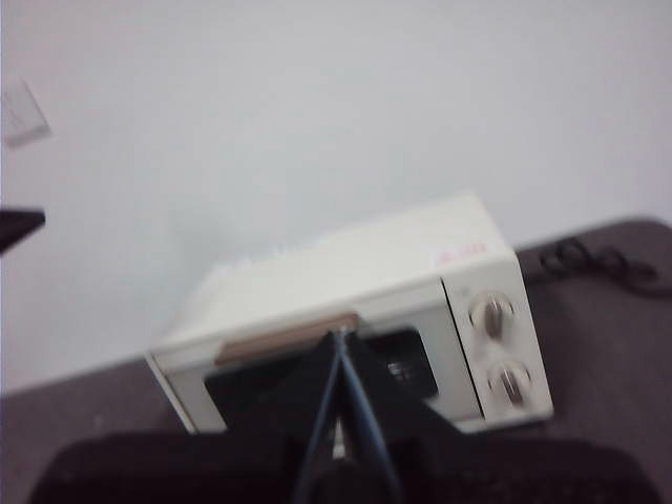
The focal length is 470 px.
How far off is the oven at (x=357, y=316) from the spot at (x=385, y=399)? 12.9 inches
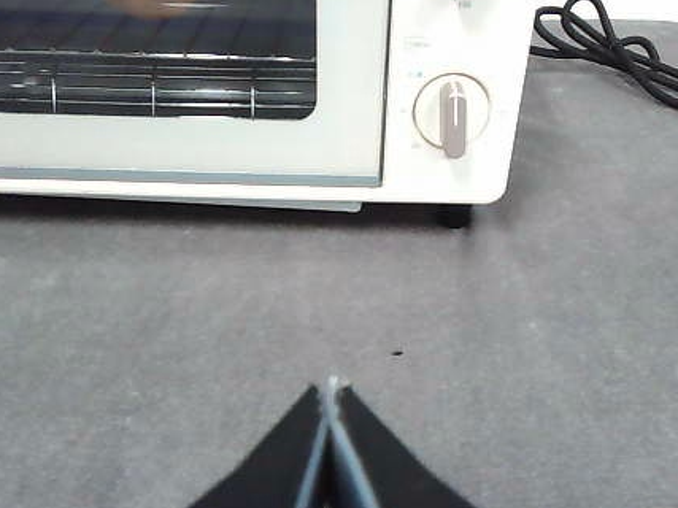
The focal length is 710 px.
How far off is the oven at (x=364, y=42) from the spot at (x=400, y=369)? 5.9 inches
